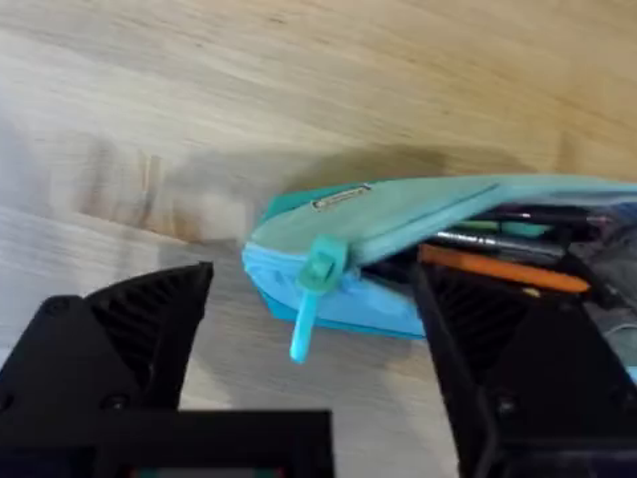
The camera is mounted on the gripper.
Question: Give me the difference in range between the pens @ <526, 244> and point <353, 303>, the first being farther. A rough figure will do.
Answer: 0.04 m.

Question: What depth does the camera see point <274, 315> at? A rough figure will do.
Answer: 0.31 m.

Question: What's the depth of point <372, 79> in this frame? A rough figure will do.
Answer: 0.31 m.

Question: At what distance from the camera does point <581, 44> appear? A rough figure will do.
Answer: 0.32 m.

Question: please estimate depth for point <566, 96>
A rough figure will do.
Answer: 0.32 m.

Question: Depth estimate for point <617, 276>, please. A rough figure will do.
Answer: 0.30 m.

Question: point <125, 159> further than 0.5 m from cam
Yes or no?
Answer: No.

